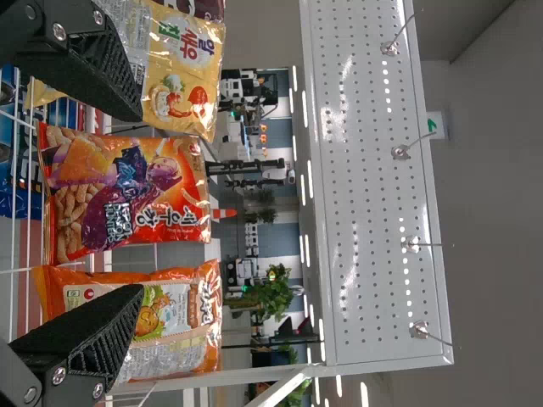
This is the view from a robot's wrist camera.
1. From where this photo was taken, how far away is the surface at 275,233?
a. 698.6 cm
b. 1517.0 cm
a. 698.6 cm
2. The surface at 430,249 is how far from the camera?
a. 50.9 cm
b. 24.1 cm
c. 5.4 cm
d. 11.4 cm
a. 50.9 cm
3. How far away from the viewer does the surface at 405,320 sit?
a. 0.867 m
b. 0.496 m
b. 0.496 m
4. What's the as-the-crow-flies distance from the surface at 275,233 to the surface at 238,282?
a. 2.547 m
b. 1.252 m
b. 1.252 m
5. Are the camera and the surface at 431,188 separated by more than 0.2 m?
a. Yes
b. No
a. Yes
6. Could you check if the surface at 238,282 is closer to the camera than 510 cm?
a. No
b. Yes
a. No
